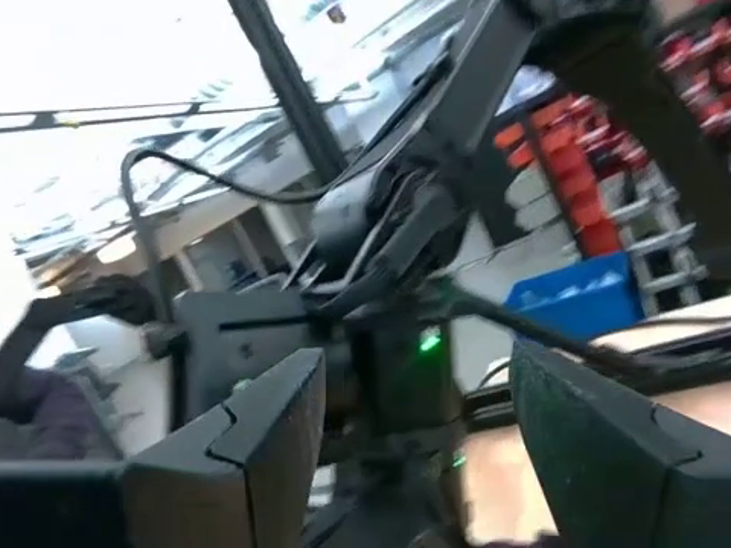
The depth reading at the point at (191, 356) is 7.5 inches.
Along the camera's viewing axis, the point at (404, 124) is 10.6 inches out.
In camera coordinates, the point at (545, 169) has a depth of 95.1 inches.
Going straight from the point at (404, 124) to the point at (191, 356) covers 6.6 inches.
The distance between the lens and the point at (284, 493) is 2.8 inches.
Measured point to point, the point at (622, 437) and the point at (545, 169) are 100.9 inches apart.
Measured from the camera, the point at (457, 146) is 10.2 inches away.
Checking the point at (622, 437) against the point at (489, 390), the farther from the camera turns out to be the point at (489, 390).
